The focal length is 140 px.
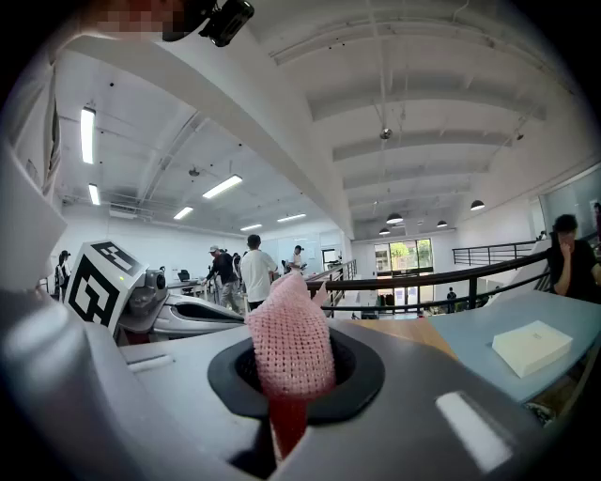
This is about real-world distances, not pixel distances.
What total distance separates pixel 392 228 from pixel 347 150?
17.714ft

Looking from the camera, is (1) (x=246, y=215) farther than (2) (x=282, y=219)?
Yes

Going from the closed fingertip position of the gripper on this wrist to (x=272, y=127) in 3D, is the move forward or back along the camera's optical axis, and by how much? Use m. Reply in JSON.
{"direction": "forward", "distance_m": 0.901}

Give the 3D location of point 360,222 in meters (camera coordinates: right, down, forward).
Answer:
(3.370, -1.231, 7.516)

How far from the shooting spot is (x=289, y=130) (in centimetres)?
129.2

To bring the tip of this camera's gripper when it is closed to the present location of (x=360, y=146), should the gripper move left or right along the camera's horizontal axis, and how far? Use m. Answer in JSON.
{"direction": "right", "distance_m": 1.549}

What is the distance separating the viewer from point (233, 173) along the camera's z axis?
3.56 m

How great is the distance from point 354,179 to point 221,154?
13.819 ft

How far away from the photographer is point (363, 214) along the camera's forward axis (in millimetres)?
7007

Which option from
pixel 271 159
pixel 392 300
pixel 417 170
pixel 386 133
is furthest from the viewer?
pixel 392 300

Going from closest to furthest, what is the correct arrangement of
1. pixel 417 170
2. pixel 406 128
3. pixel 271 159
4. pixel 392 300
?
pixel 271 159, pixel 406 128, pixel 417 170, pixel 392 300

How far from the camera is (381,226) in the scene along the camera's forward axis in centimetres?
705.5

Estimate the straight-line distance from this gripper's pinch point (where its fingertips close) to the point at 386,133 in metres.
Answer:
2.61

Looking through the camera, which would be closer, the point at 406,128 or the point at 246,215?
the point at 406,128

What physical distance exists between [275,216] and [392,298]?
296.04 inches

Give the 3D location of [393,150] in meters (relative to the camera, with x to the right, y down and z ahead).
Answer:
(2.516, -2.499, 2.975)

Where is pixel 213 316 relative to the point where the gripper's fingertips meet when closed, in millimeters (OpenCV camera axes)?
(-101, 38, 45)

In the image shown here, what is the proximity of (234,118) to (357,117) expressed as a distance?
2707mm

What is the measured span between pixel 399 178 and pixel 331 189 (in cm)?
310.8

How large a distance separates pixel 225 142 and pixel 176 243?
4.61 m

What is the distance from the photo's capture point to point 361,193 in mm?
5305

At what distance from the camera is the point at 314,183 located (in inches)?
73.17

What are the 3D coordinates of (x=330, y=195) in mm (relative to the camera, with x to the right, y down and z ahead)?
(608, -971, 2729)

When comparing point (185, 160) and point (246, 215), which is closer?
point (185, 160)

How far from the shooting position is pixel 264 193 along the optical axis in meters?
4.95

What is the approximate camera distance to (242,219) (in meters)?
6.99

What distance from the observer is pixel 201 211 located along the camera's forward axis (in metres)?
5.47
